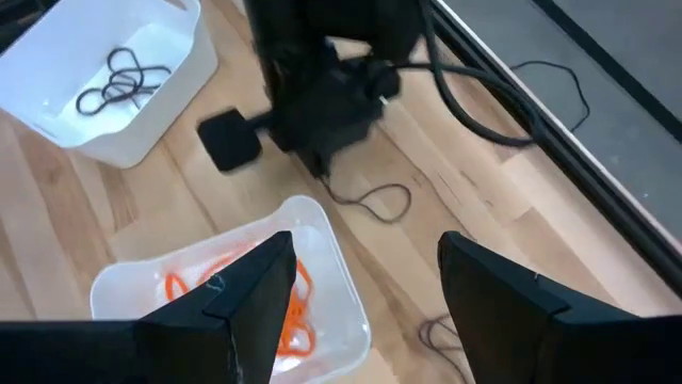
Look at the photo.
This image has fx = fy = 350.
If the photo were flipped horizontally, which side would the white basket at column 53, row 64 be on, right or left?
Answer:
Right
In a left-to-right mirrored copy of this picture, which half holds the black frame rail at column 577, row 165: right or left?
Answer:
Left
